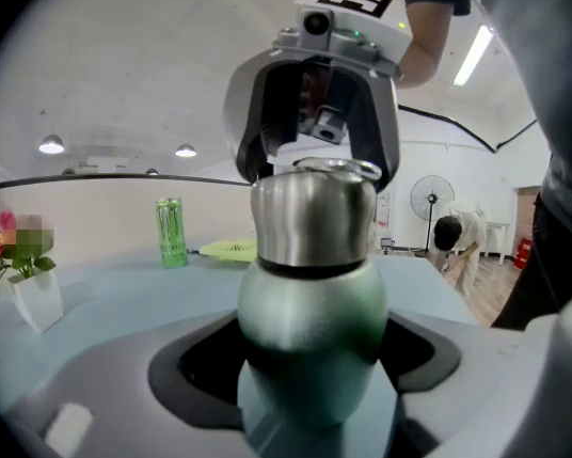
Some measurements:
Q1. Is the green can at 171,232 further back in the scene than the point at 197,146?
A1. no

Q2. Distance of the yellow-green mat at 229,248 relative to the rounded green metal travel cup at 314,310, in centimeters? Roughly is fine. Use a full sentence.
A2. The distance from the rounded green metal travel cup at 314,310 to the yellow-green mat at 229,248 is 31 centimeters.

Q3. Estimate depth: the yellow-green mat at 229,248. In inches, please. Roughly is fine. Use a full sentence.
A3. The yellow-green mat at 229,248 has a depth from the camera of 14 inches.

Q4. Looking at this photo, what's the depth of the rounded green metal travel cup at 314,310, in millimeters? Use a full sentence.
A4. Relative to the camera, the rounded green metal travel cup at 314,310 sits at a depth of 66 millimeters.

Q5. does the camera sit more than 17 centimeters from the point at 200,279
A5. yes

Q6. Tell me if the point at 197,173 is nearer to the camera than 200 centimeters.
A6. no

